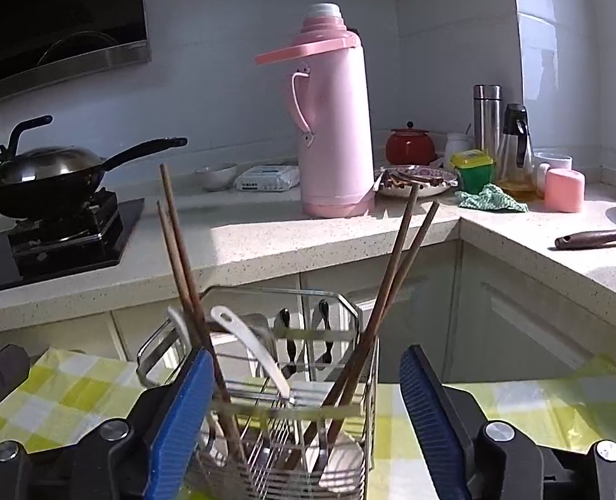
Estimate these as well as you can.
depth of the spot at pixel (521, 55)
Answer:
~25.7in.
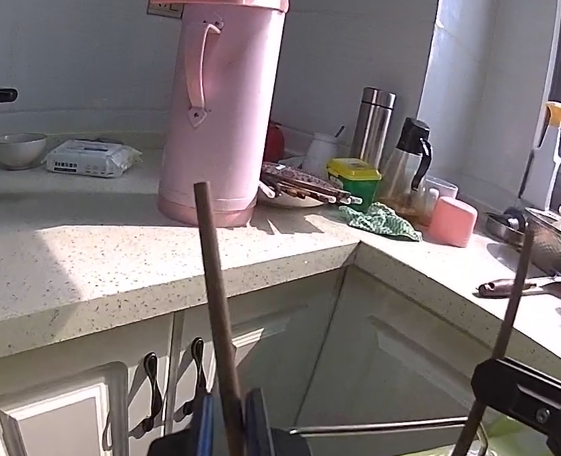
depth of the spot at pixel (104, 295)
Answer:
~12.9in.
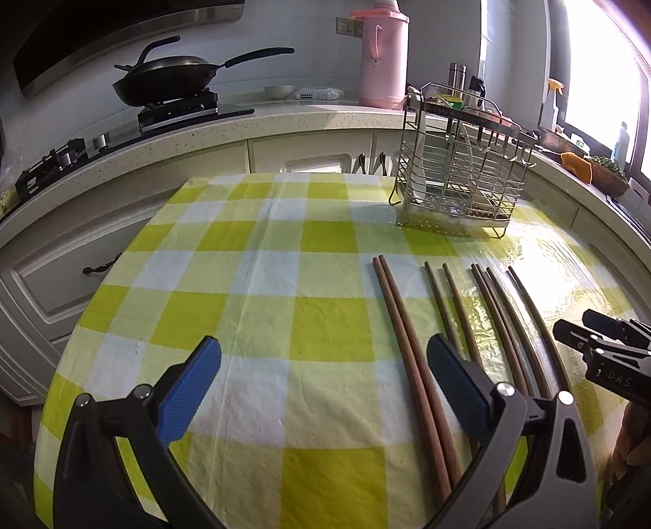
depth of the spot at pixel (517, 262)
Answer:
~9.6in.
